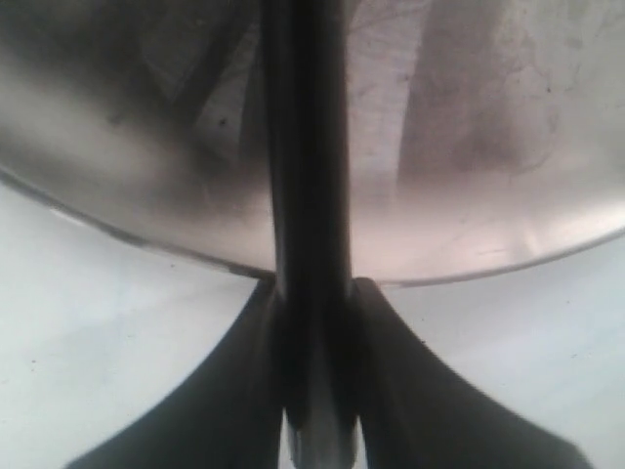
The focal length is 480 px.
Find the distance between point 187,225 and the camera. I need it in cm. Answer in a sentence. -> The distance from the camera to point 187,225 comes out to 11.6 centimetres.
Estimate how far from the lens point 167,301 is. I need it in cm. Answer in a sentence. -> The camera is separated from point 167,301 by 13.0 centimetres.
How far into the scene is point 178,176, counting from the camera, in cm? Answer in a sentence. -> The range from the camera to point 178,176 is 10.8 centimetres.
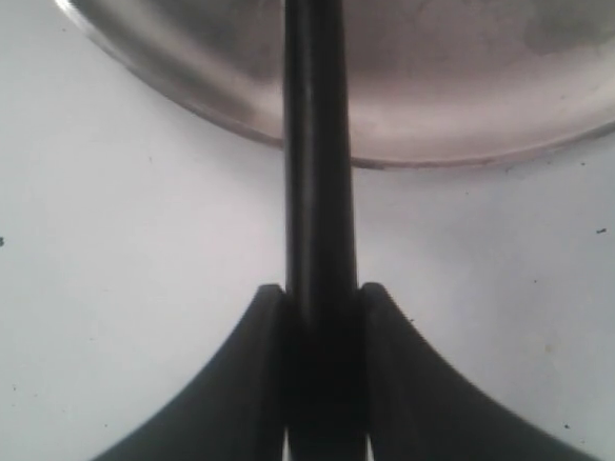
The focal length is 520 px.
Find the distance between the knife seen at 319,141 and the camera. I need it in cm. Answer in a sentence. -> The distance from the camera to the knife seen at 319,141 comes out to 11.0 centimetres.
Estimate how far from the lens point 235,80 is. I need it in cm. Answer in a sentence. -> The camera is separated from point 235,80 by 15.8 centimetres.
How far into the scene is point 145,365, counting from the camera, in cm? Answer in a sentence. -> The range from the camera to point 145,365 is 17.9 centimetres.
